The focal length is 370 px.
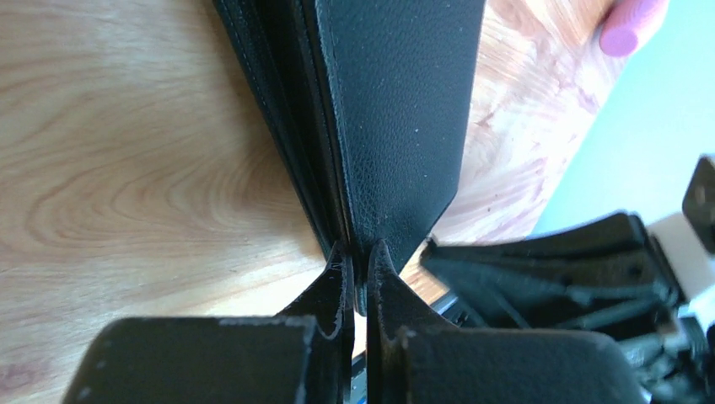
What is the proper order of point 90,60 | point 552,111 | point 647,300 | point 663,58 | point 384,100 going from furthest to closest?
point 663,58 > point 552,111 > point 647,300 > point 384,100 > point 90,60

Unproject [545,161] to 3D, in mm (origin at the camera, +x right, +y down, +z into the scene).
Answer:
(243, -59, 486)

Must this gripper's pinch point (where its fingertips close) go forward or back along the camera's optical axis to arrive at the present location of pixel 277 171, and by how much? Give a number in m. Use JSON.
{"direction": "back", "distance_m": 0.019}

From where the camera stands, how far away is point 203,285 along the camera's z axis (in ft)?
0.43

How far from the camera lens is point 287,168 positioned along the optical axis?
0.13 metres

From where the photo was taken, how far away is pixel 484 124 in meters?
0.26

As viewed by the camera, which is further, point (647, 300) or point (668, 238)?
point (668, 238)

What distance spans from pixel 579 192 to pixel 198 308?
0.73 m

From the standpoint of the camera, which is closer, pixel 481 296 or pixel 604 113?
pixel 481 296

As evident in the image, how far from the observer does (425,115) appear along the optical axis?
0.534 feet

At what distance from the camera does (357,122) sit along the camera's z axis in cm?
12.1

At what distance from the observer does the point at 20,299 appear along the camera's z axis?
3.43 inches

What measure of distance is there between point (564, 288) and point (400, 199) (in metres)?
0.11

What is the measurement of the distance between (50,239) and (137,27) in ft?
0.18

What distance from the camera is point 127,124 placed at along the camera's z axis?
0.283 feet

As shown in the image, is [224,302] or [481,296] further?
[481,296]

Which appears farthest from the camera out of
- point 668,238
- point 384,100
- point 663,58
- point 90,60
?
point 663,58

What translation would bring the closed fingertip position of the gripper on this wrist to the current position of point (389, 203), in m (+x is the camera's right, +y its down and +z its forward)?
(0.012, -0.018, 0.006)

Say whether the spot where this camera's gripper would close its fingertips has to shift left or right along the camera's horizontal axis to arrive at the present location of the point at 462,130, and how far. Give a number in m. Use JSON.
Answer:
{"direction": "right", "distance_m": 0.059}

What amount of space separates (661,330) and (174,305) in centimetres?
22.0

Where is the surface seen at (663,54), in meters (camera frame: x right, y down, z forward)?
(0.491, -0.248, 0.589)

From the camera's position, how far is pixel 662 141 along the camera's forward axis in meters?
0.61

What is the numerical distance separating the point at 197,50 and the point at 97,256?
0.06 m

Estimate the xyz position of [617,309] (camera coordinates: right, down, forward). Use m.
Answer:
(0.133, 0.054, 0.189)

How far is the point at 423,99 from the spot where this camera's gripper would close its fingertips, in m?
0.07

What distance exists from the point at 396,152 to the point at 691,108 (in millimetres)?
684

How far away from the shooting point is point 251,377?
0.101 feet
